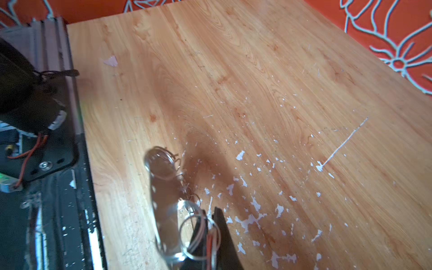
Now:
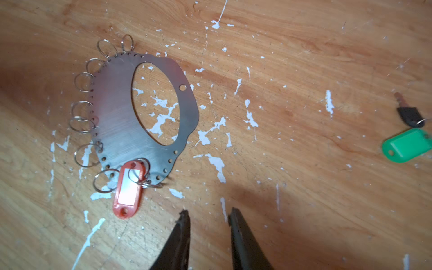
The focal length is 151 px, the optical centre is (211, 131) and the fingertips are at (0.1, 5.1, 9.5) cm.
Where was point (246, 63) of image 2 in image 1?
[331, 220]
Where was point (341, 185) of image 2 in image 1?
out of view
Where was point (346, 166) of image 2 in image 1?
out of view
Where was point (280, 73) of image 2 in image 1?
[355, 251]
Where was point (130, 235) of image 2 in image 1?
out of view
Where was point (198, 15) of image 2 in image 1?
[308, 148]
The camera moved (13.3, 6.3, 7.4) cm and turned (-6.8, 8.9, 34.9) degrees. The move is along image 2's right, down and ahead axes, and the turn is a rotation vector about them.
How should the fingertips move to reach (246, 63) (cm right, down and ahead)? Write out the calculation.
Same point in image 1: (331, 220)
Lens distortion: small
Without the rotation = (331, 220) rotated by (6.8, -8.9, -34.9) degrees = (314, 125)
Parallax in x = 314 - 246 = 68 px
Pixels from centre = 314 - 211 = 103 px
Depth = (focal length × move right - pixels from centre × move ahead) / parallax = (151 × 13.3 - 103 × 7.4) / 68 = (2008.3 - 762.2) / 68 = 1246.1 / 68 = 18.3 cm
Right of the camera ≈ 4.3 cm
Down from the camera ≈ -7.8 cm
Offset = (right, down, depth) - fingertips = (4.3, -7.8, 18.3) - (0.1, 5.1, 9.5) = (4.2, -12.9, 8.8) cm
Would closing now pinch that exact spot? no
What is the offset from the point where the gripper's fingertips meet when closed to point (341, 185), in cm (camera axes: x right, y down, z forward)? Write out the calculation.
Same point in image 1: out of view, so can't triangulate
Depth by eye ≈ 14.2 cm
Right of the camera ≈ 12.3 cm
Down from the camera ≈ 4.7 cm
Offset = (right, down, depth) - fingertips = (12.3, 4.7, 14.2) - (0.1, 5.1, 9.5) = (12.2, -0.4, 4.7) cm
Would closing now pinch that exact spot? no
